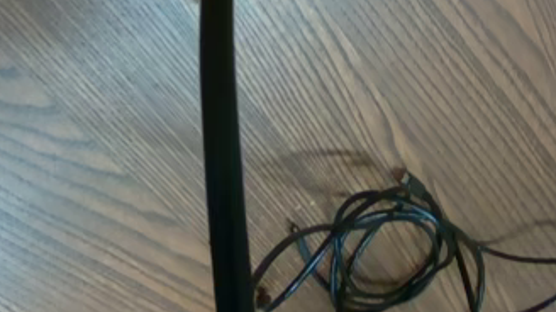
Question: Does the spot at (319,33) lie beyond 15 centimeters of the camera?
(A) Yes (B) No
Answer: A

Question: depth from camera for the spot at (497,144)
(A) 62.5 centimeters (B) 44.2 centimeters
Answer: B

Question: the spot at (117,229) vs the spot at (502,165), which is further away
(A) the spot at (502,165) (B) the spot at (117,229)
Answer: A

Question: I want to know how far the spot at (363,44) is from the spot at (319,33).
(A) 1.6 centimeters (B) 3.3 centimeters (C) 15.2 centimeters (D) 7.1 centimeters
Answer: B

